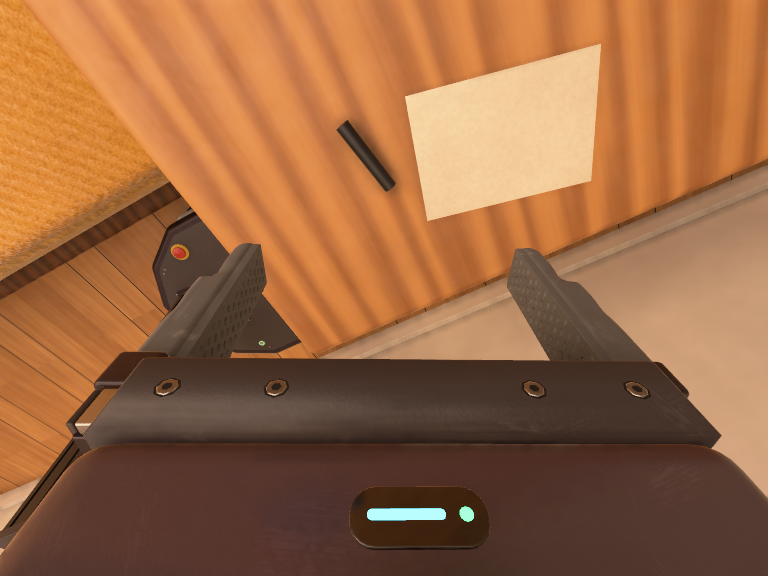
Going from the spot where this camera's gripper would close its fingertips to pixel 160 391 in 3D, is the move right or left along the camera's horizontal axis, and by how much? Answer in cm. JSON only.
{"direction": "left", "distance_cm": 4.4}

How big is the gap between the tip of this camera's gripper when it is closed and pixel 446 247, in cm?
32.0

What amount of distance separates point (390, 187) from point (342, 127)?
0.264ft

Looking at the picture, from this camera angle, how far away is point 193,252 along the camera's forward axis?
1.008m

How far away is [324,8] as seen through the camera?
0.334 m

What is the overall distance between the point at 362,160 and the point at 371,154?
0.038 feet

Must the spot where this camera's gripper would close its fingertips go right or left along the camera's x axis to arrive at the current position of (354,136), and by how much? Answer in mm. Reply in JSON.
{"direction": "left", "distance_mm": 33}

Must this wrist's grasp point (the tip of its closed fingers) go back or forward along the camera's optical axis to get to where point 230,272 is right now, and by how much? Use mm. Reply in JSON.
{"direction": "back", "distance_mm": 30}

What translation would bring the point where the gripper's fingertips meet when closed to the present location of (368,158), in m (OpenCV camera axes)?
(-0.019, -0.130, 0.228)

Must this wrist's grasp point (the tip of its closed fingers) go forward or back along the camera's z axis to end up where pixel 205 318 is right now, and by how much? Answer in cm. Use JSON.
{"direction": "back", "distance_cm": 5.4}

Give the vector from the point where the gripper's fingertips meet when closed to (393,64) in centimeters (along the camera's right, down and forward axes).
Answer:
(0.7, -21.2, 19.7)

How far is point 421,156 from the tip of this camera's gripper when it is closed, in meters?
0.283

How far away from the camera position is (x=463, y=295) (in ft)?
4.786

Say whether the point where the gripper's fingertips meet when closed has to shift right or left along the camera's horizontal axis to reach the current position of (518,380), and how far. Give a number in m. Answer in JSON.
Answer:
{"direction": "right", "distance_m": 0.025}

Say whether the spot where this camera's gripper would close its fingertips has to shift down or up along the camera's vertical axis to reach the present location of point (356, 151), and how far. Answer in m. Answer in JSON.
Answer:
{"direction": "up", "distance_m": 0.136}

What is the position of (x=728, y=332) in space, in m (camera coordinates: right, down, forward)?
(0.860, 0.111, 0.906)

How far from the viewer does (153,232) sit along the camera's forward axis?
4.065ft

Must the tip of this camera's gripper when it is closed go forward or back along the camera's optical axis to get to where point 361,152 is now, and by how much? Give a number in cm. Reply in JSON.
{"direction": "forward", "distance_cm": 22.4}

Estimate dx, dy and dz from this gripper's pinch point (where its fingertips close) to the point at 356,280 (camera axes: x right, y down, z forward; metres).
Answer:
(-0.039, 0.000, 0.325)
